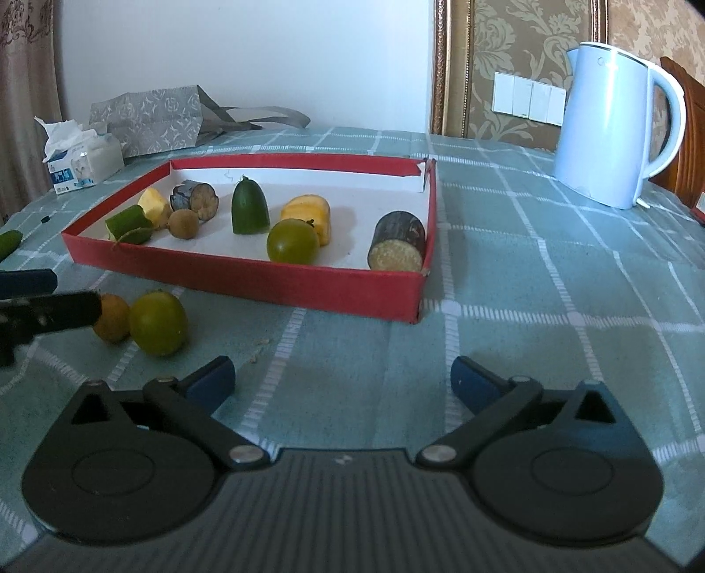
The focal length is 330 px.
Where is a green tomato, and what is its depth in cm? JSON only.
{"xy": [292, 241], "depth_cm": 20.5}
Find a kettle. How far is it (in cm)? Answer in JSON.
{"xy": [603, 148], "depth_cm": 31.9}
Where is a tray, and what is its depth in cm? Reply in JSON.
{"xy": [363, 187], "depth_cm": 32.7}
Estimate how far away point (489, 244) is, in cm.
25.2
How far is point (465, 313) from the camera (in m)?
0.189
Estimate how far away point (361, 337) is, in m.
0.175
